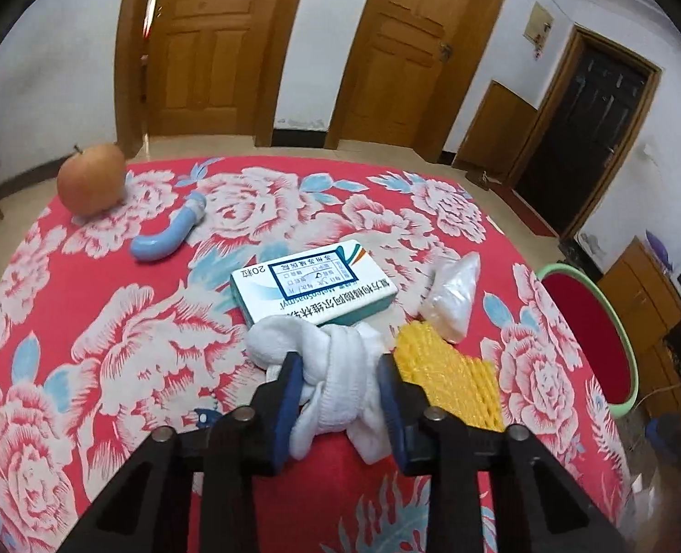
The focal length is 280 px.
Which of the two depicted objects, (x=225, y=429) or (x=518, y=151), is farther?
(x=518, y=151)

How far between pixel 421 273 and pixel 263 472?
0.19 metres

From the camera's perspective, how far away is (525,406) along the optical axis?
15.2 centimetres

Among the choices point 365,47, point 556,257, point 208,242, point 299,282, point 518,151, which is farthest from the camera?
point 518,151

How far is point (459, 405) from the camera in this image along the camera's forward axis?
0.10m

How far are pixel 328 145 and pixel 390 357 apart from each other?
1.87 m

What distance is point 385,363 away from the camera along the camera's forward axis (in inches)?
4.22

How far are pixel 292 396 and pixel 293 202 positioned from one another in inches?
7.52

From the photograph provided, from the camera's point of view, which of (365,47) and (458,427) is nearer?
(458,427)

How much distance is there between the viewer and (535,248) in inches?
63.37

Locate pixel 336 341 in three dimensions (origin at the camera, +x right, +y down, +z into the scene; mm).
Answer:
(-2, 27, 113)

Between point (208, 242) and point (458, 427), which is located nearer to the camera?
point (458, 427)

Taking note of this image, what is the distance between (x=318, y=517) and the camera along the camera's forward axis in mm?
90

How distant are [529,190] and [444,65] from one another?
1472mm

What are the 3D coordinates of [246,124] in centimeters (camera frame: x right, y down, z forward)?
(-61.7, -100.9, 159.7)

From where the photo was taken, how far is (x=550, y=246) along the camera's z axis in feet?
5.75

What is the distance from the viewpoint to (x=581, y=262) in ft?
5.52

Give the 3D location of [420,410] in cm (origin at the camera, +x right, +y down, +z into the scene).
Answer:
(2.5, 4.2, 7.8)

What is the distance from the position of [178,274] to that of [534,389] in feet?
0.87

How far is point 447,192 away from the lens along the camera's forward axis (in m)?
0.36

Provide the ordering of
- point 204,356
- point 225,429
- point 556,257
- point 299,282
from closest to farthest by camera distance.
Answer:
point 225,429 → point 204,356 → point 299,282 → point 556,257

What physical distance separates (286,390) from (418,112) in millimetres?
2424

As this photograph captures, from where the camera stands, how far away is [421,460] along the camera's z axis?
60mm
